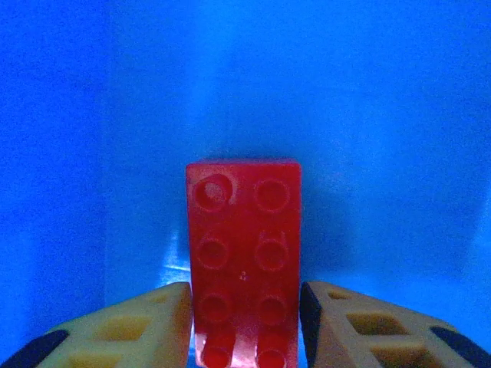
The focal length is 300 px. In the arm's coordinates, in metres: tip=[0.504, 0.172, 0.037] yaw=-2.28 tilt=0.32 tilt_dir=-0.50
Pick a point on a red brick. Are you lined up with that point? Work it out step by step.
Red brick: pixel (244, 253)
Where the gripper would land: (246, 298)
Gap right in the picture ~ 0.001 m
Gap up in the picture ~ 0.018 m
Picture right, in the arm's axes = (cos(yaw), sin(yaw)) = (cos(-2.28), sin(-2.28)) = (-0.651, -0.759)
Picture up, in the arm's axes = (-sin(yaw), cos(yaw)) = (0.759, -0.651)
Move = gap right * picture right + gap up * picture up = 0.001 * (-0.651, -0.759) + 0.018 * (0.759, -0.651) = (0.013, -0.012) m
Goal = tip + move = (0.504, 0.172) + (0.013, -0.012) = (0.517, 0.160) m
Distance to move = sqrt(0.013**2 + (-0.012)**2) = 0.018 m
Lined up (within 0.02 m)? 0.018 < 0.02, so yes
